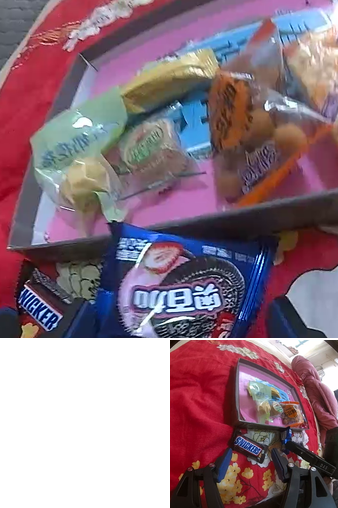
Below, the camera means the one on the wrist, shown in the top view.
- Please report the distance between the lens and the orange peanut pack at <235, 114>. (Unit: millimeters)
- 129 millimeters
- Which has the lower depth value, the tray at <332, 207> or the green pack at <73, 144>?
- the tray
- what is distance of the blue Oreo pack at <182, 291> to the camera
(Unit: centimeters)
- 10.6 centimeters
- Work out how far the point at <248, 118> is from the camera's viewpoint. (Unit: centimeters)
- 12.1 centimeters
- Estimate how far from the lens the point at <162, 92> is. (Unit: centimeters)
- 19.7 centimeters
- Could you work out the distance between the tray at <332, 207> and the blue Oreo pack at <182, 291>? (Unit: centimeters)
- 6.6 centimeters
